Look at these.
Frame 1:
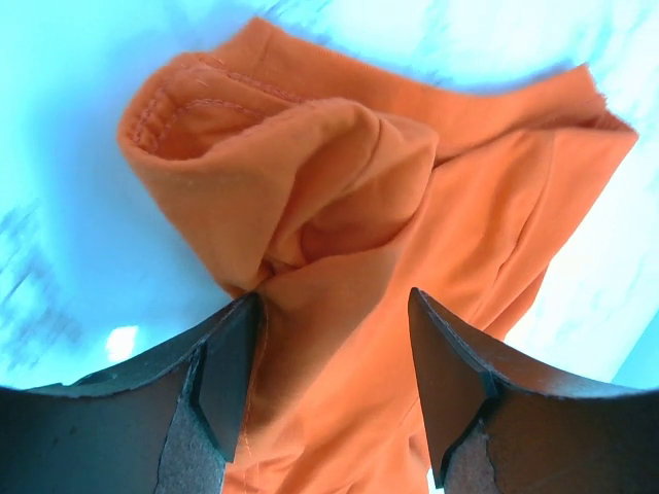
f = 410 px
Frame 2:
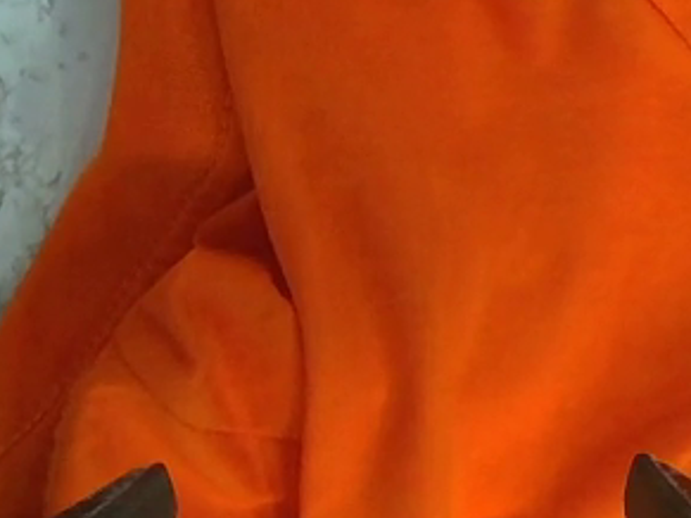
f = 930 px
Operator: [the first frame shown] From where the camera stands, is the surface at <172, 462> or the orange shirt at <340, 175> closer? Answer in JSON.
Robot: {"value": "surface at <172, 462>"}
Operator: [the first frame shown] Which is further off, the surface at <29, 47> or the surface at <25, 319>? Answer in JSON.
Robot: {"value": "surface at <25, 319>"}
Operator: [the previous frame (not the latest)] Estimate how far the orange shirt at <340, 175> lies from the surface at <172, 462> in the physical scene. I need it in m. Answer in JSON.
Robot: {"value_m": 0.090}
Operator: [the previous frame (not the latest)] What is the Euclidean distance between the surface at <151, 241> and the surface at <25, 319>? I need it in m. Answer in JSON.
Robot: {"value_m": 0.040}
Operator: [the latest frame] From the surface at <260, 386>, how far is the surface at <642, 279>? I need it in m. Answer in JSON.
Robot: {"value_m": 0.094}
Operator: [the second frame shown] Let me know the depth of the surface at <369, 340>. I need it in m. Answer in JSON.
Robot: {"value_m": 0.184}
